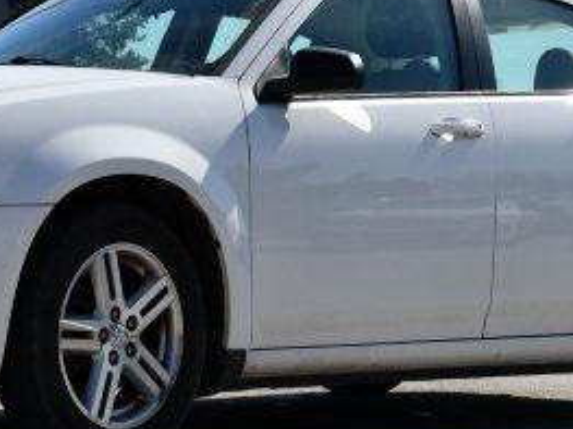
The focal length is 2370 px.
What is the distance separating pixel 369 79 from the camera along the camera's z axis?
320 inches

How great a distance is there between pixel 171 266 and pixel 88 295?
275 mm

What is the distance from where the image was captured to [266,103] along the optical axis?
766 centimetres

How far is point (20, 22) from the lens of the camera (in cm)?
867

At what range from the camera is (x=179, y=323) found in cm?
732

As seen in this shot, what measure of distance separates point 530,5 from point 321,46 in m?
1.32

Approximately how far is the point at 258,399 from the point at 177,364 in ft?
8.71

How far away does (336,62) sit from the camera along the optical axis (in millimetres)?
7603

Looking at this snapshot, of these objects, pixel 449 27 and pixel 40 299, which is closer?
pixel 40 299

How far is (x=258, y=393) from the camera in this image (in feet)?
33.7

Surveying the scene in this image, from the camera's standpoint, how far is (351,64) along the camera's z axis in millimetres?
7623

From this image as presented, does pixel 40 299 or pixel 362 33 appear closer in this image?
pixel 40 299

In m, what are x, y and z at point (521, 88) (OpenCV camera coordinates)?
(0.85, -0.46, 8.60)

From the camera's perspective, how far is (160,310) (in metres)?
7.29

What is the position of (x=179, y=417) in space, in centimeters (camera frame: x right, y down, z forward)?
(-33, 63, 731)

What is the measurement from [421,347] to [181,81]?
1.29m

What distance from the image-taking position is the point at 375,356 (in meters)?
7.93

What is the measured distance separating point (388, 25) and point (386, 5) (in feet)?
0.24

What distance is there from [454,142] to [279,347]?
1.03 metres

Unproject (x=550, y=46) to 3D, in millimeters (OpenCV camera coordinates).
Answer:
(986, -628, 8877)

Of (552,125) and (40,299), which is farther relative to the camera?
(552,125)
